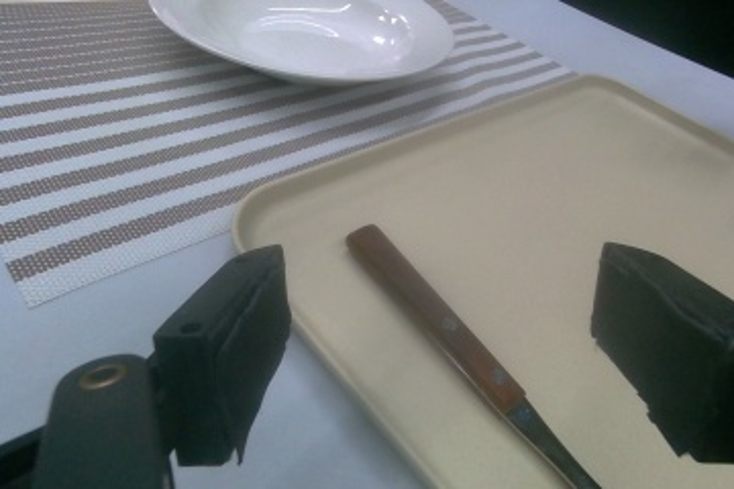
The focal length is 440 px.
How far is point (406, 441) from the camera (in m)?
0.143
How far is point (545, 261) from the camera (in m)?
0.230
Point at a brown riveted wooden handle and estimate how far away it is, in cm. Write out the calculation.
Location: (370, 243)
Edges: (357, 231), (515, 403)
Size in pixels = √((515 - 357)² + (403 - 231)²) = 234 px
Physical size ≈ 9.8 cm
Depth = focal length × physical size / size in pixels = 440 × 9.8 / 234 = 18.4 cm
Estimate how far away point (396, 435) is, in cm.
14.4
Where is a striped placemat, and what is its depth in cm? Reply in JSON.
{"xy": [129, 131], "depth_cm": 23.8}
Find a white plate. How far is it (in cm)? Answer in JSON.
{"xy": [315, 41], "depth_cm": 34.9}
